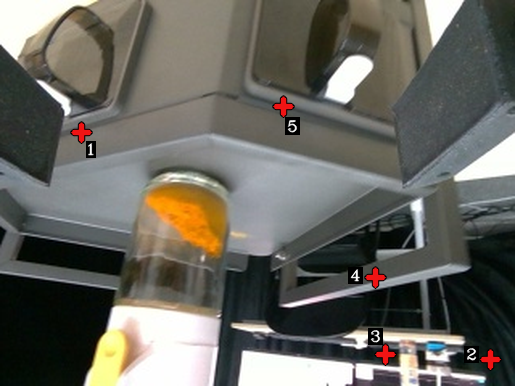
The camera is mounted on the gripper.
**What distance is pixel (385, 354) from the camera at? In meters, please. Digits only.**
1.861

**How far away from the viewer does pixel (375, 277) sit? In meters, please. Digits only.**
0.199

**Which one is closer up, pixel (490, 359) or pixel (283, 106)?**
pixel (283, 106)

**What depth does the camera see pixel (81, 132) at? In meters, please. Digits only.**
0.182

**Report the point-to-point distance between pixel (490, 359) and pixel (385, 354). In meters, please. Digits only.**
0.500

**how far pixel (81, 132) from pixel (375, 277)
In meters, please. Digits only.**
0.179

